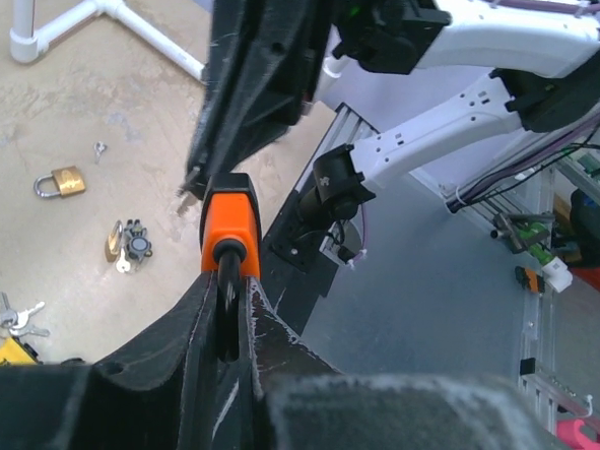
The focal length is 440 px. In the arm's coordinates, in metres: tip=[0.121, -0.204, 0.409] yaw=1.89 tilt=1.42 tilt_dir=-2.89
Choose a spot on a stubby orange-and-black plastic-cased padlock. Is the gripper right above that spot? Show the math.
Stubby orange-and-black plastic-cased padlock: pixel (229, 227)
Spot straight below the gripper: (230, 281)
Error right in the picture ≈ -0.006 m
Error up in the picture ≈ 0.014 m
Picture right, in the arm's axes = (cos(yaw), sin(yaw)) = (cos(1.89), sin(1.89)) = (-0.314, 0.949)
Picture up, in the arm's axes = (-sin(yaw), cos(yaw)) = (-0.949, -0.314)
Move = error right × picture right + error up × picture up = -0.006 × (-0.314, 0.949) + 0.014 × (-0.949, -0.314) = (-0.011, -0.010) m
Target = tip + move = (0.121, -0.204) + (-0.011, -0.010) = (0.110, -0.214) m
Length of the move = √((-0.011)² + (-0.010)²) = 0.015 m
Lined up (within 0.02 m)? 0.015 < 0.02, so yes
